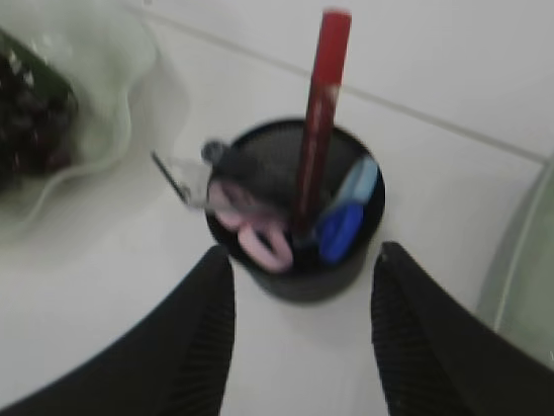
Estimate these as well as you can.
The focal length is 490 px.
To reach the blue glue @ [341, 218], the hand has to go right.
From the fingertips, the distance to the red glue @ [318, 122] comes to 8.1 centimeters.
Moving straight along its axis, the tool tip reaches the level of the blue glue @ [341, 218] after 7.7 centimeters.
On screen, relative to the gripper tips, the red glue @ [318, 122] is higher.
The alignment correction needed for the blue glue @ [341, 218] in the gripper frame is 1.8 centimeters to the right and 3.7 centimeters down.
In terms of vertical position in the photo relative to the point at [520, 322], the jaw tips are further up.
